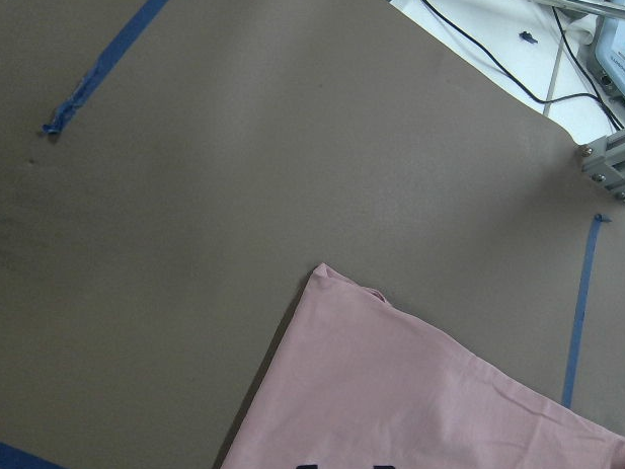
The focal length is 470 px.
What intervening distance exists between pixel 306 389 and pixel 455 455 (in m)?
0.11

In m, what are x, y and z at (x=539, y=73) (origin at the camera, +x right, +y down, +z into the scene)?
(0.305, -0.217, 0.634)

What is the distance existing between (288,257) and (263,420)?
97mm

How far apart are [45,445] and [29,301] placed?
0.228 ft

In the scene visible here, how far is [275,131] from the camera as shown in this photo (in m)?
0.32

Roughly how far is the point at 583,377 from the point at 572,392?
0.061ft

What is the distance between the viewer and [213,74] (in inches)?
12.31

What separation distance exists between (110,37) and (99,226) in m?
0.12

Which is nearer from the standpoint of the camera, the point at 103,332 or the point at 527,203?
the point at 103,332

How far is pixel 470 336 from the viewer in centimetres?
33.8

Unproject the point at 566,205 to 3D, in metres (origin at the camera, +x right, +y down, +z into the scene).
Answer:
(0.227, -0.026, 0.419)

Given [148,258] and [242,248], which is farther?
[242,248]

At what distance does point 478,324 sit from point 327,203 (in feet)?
0.47

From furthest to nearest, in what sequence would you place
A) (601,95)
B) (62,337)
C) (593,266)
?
(601,95)
(593,266)
(62,337)

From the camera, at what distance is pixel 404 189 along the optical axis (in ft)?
1.15

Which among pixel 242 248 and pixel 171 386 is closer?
pixel 171 386

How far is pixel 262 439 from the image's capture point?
0.853 ft

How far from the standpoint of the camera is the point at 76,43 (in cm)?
28.1

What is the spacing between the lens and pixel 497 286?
361mm

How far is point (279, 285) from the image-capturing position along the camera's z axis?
290mm

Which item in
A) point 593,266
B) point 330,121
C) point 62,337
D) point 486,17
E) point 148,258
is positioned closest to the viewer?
point 62,337

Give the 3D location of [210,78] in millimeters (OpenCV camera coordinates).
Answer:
(-67, -102, 311)

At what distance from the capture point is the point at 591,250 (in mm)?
416
